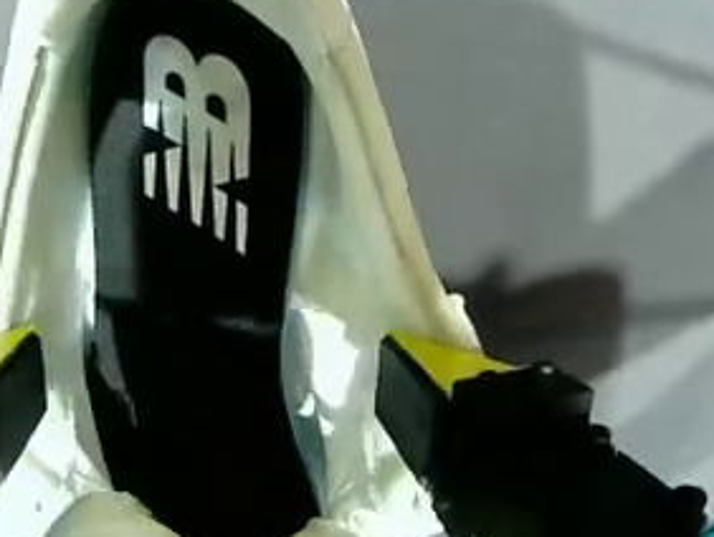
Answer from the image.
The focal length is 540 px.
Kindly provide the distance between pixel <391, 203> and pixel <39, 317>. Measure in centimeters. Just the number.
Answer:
7.6
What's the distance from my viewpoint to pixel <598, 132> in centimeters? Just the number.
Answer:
21.5
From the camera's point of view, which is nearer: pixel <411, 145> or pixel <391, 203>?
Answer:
pixel <391, 203>
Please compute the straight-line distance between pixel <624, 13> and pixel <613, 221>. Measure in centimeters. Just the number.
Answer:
9.3
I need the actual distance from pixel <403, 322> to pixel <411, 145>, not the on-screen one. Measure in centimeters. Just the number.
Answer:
10.5
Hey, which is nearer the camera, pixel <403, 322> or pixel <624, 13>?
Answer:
pixel <403, 322>
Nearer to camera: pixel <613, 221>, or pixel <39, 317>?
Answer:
pixel <39, 317>
